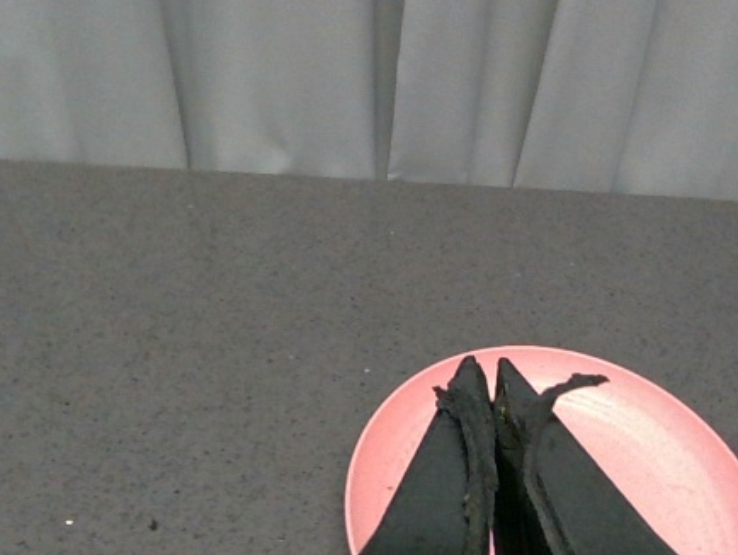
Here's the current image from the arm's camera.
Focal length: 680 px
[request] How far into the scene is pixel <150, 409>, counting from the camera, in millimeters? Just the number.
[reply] 443
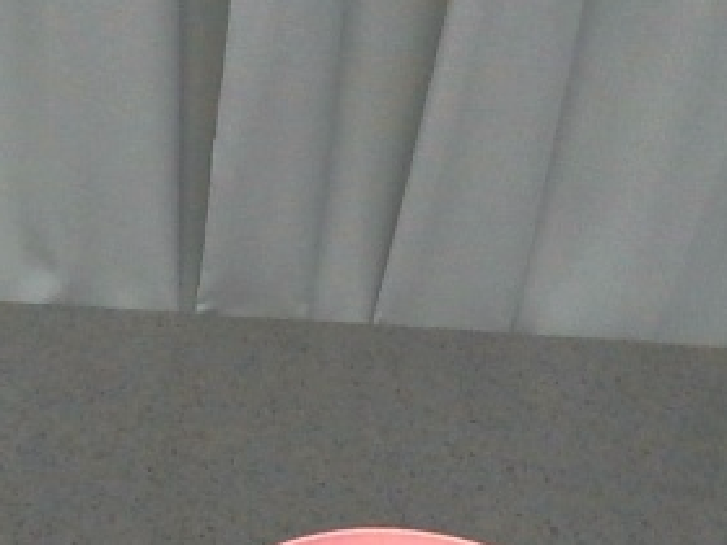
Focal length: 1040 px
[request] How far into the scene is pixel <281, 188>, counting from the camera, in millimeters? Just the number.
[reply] 703
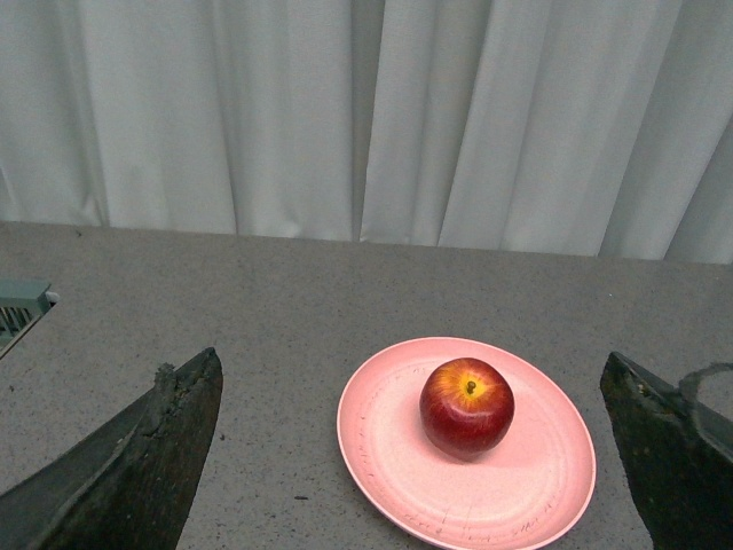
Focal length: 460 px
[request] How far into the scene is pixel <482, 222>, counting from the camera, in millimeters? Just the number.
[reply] 717
